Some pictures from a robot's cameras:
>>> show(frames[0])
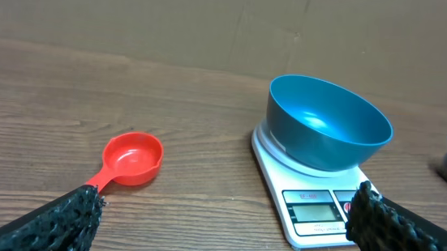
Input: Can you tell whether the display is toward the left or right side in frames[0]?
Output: right
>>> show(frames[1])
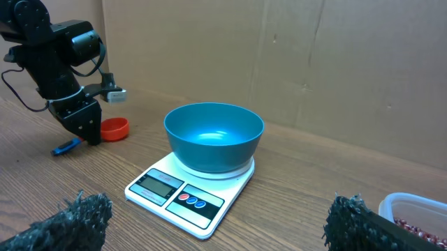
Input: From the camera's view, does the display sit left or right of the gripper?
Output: left
